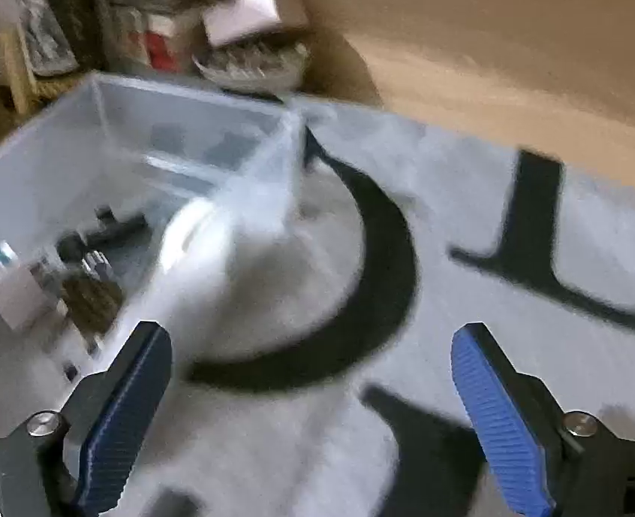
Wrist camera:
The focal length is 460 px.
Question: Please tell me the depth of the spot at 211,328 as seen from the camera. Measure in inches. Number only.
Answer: 9.6

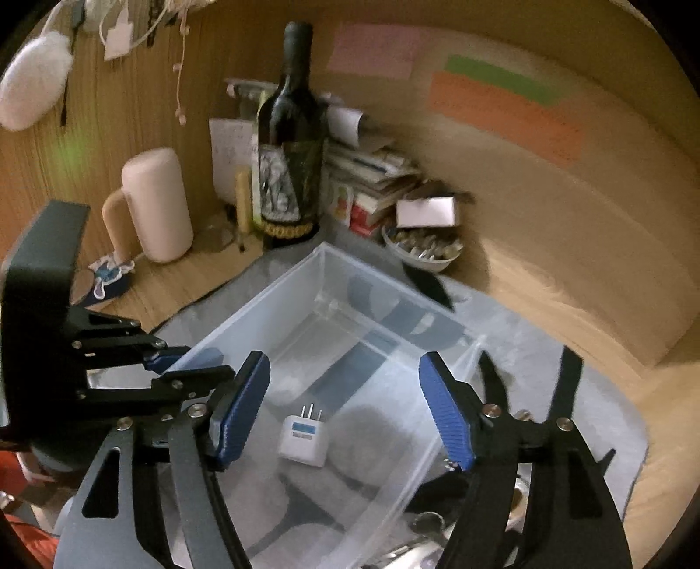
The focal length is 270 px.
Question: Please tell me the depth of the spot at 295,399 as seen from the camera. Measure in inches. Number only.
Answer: 8.5

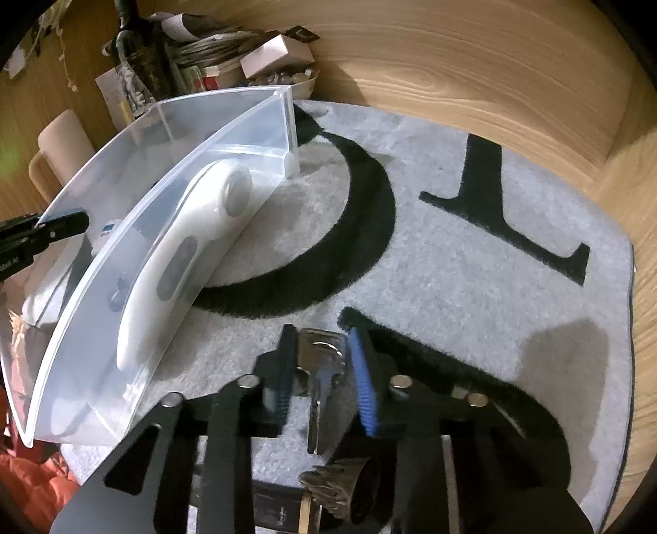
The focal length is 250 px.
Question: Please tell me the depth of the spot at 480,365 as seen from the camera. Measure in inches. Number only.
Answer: 4.3

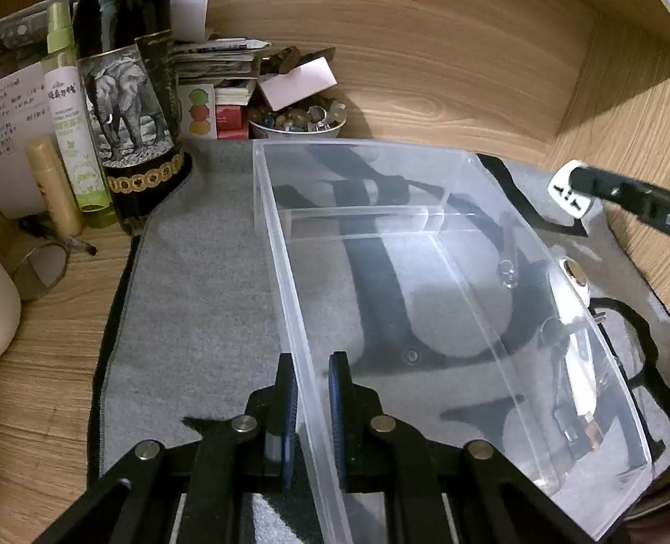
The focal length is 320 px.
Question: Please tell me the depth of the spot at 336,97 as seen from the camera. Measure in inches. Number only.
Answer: 14.4

